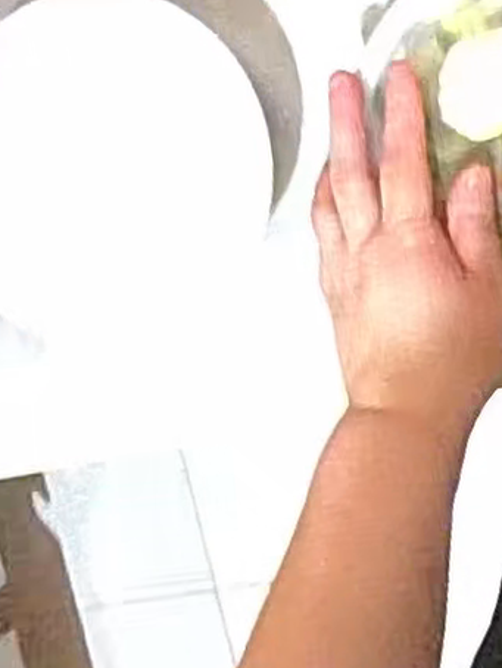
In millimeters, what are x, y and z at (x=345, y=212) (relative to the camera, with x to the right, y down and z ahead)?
(41, -53, 453)

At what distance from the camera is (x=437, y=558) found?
0.41 meters

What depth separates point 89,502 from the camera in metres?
1.41

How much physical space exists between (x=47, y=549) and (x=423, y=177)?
3.514ft

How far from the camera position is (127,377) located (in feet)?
2.05

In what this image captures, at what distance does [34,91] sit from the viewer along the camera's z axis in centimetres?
50.0

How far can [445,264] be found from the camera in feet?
1.39

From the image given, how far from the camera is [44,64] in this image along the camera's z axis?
0.50 metres

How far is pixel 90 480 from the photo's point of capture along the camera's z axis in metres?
1.41

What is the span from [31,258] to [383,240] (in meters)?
0.19

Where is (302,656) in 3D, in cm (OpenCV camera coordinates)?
(1.9, 11.4, 38.6)

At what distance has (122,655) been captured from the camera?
1397mm

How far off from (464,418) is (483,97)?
0.447 feet

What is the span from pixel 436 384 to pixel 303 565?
0.09 meters

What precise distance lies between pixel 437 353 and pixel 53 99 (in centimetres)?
22.0

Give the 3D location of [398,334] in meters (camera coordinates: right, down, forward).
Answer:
(0.059, 0.000, 0.421)

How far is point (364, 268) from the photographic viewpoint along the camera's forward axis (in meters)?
0.44
